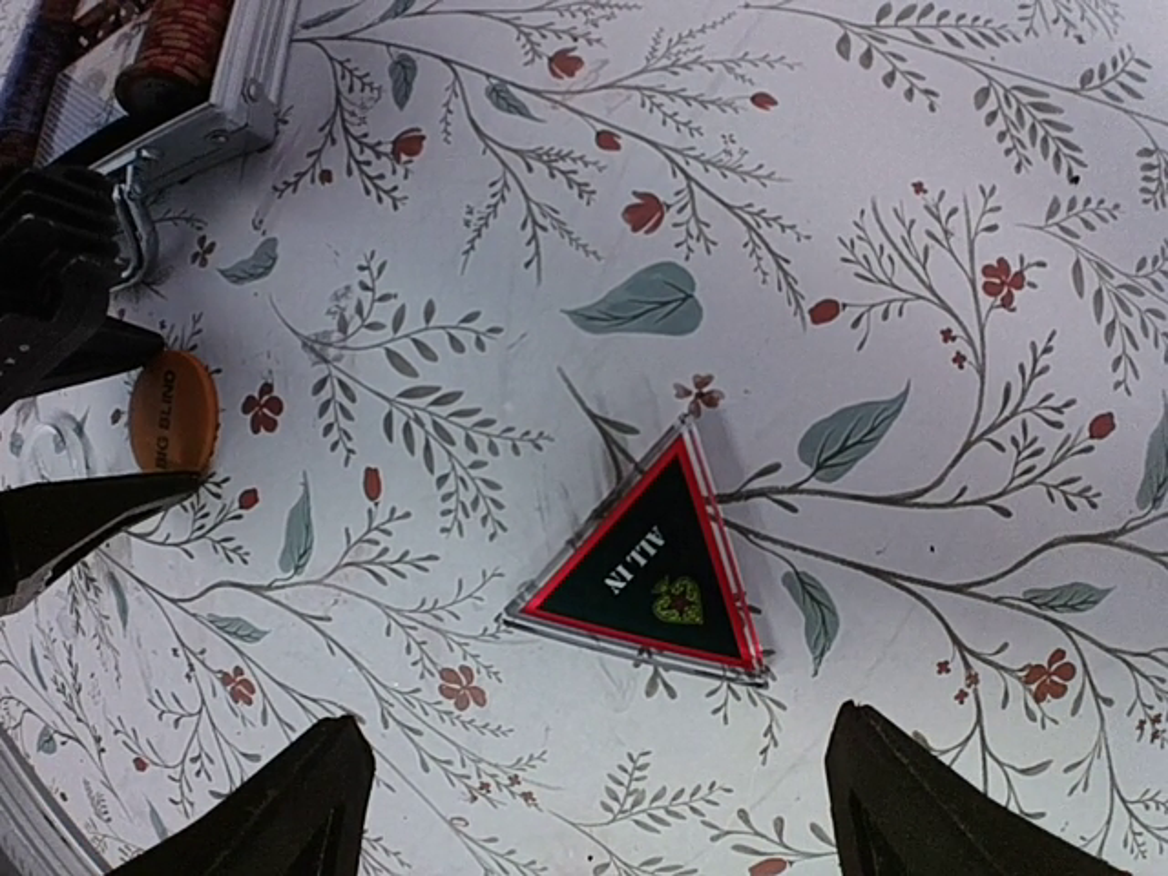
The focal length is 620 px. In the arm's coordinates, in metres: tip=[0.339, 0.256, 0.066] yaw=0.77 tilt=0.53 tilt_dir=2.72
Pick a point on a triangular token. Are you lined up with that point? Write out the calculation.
Triangular token: at (646, 583)
Going straight down, the gripper lands at: (642, 655)
Error right in the image ≈ 0.001 m
Error up in the image ≈ 0.018 m
Image right, in the arm's axes = (cos(yaw), sin(yaw)) = (cos(0.77), sin(0.77)) = (0.718, 0.696)
Image up, in the arm's axes = (-sin(yaw), cos(yaw)) = (-0.696, 0.718)
Move = error right × image right + error up × image up = 0.001 × (0.718, 0.696) + 0.018 × (-0.696, 0.718) = (-0.012, 0.014) m
Target = tip + move = (0.339, 0.256) + (-0.012, 0.014) = (0.327, 0.270) m
Distance to move = √((-0.012)² + 0.014²) = 0.018 m
Lined up (within 0.02 m)? 0.018 < 0.02, so yes
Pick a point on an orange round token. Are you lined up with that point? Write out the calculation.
Orange round token: at (176, 400)
Going straight down, the gripper lands at: (642, 655)
Error right in the image ≈ -0.155 m
Error up in the image ≈ 0.072 m
Image right, in the arm's axes = (cos(yaw), sin(yaw)) = (cos(0.77), sin(0.77)) = (0.718, 0.696)
Image up, in the arm's axes = (-sin(yaw), cos(yaw)) = (-0.696, 0.718)
Move = error right × image right + error up × image up = -0.155 × (0.718, 0.696) + 0.072 × (-0.696, 0.718) = (-0.161, -0.056) m
Target = tip + move = (0.339, 0.256) + (-0.161, -0.056) = (0.178, 0.200) m
Distance to move = √((-0.161)² + (-0.056)²) = 0.170 m
Lined up (within 0.02 m)? 0.170 ≥ 0.02, so no
